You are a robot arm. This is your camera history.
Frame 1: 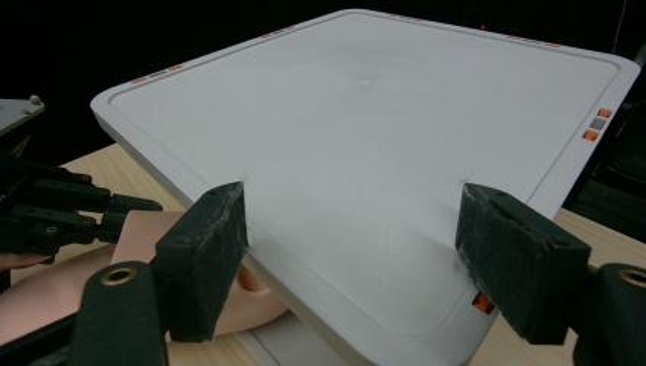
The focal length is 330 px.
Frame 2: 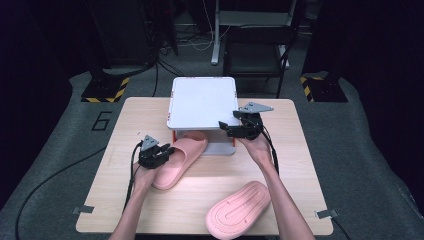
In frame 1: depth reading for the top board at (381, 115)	17.9 cm
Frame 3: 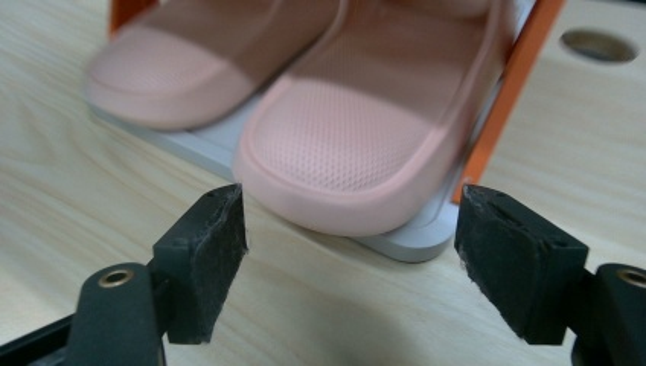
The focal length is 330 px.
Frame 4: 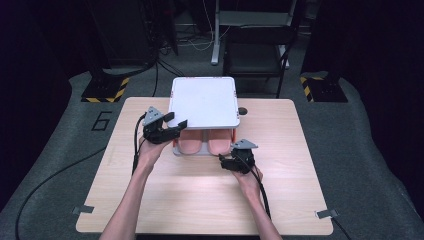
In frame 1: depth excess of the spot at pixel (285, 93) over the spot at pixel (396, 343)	11.6 cm
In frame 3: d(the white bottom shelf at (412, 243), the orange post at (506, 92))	7.0 cm
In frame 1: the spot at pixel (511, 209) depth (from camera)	7.7 cm
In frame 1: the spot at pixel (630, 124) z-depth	84.8 cm
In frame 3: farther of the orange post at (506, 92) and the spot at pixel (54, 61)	the spot at pixel (54, 61)
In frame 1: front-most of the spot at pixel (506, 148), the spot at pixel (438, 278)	the spot at pixel (438, 278)
